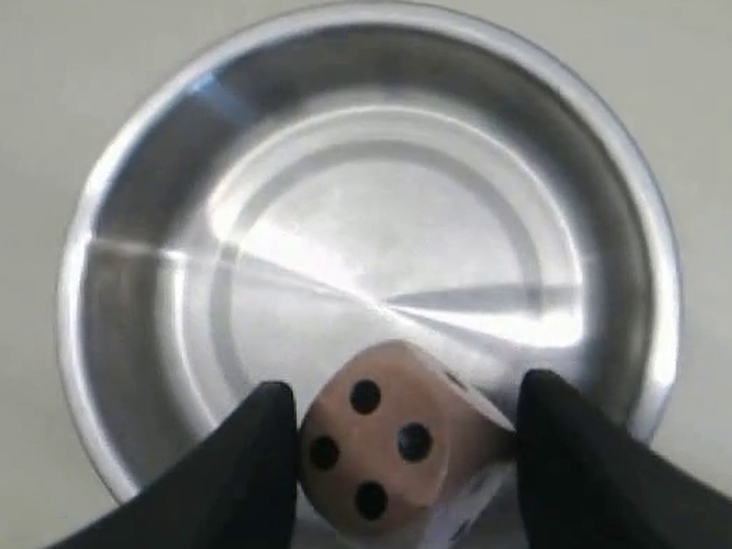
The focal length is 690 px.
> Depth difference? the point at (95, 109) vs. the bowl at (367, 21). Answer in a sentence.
Compared with the bowl at (367, 21), the point at (95, 109) is farther from the lens by 5.4 centimeters.
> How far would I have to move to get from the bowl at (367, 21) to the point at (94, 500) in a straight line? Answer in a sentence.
Measured point to point, the bowl at (367, 21) and the point at (94, 500) are 18.8 centimeters apart.
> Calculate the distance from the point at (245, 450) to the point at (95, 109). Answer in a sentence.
The direct distance between the point at (245, 450) and the point at (95, 109) works out to 20.3 centimeters.
